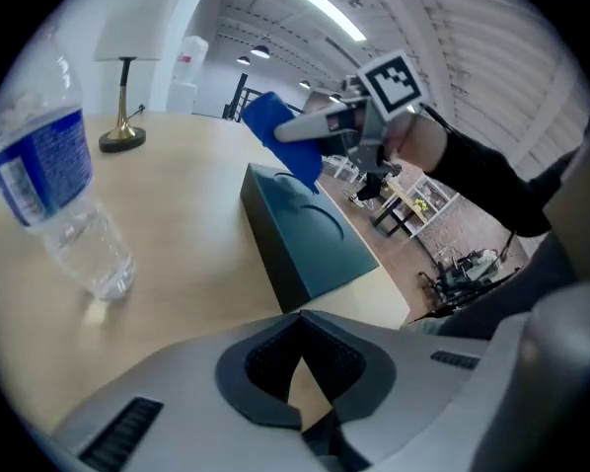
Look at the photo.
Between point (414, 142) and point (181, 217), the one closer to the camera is point (414, 142).
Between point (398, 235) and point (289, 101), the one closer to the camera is point (398, 235).
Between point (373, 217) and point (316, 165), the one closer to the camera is point (316, 165).
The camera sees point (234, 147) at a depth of 16.9 inches.
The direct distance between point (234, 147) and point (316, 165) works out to 14.3 inches.
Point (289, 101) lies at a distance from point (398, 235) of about 221.6 inches.
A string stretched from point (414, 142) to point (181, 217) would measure 12.9 inches.
